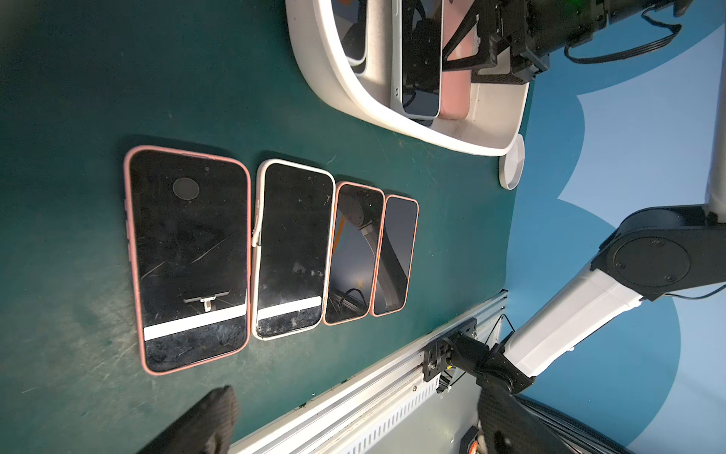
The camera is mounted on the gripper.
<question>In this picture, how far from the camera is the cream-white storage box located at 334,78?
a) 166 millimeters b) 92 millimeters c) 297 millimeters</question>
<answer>a) 166 millimeters</answer>
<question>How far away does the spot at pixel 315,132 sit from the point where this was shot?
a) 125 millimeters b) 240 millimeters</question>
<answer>b) 240 millimeters</answer>
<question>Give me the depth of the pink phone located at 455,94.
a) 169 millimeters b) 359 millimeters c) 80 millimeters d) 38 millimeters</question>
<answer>b) 359 millimeters</answer>
